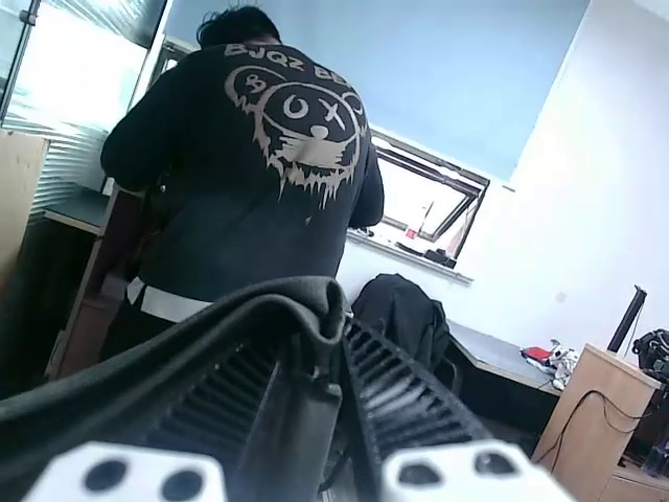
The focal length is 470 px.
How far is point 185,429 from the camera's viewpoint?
87 mm

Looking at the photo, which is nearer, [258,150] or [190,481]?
[190,481]

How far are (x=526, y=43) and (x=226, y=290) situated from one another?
6.619 feet

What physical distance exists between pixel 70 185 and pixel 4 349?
24.71 inches

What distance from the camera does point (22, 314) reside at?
1700 mm

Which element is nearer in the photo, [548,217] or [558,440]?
[558,440]

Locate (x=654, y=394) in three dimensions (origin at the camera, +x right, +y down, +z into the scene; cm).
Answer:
(101.7, 47.1, 155.0)

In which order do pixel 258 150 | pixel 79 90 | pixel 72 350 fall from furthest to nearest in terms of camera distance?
pixel 79 90
pixel 72 350
pixel 258 150

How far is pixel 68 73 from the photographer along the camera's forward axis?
1.474 meters

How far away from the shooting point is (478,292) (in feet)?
7.906

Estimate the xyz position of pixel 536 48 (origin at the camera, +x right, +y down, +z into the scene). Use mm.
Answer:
(897, -951, 2221)

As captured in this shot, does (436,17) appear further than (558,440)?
Yes

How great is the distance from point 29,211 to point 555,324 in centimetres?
237.5

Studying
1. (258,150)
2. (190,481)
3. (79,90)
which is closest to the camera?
(190,481)

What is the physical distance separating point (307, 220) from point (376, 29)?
156.2 centimetres

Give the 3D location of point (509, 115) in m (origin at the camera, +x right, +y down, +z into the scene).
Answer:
(0.782, -0.647, 2.253)

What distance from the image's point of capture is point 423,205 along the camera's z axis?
232.3cm

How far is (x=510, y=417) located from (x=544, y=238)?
2.936 feet

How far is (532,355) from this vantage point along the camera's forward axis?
222.7 cm

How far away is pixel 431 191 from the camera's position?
2.317 m

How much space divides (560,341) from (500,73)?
55.02 inches

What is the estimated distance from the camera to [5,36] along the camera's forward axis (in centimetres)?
117.2

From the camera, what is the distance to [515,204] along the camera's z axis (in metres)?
2.359
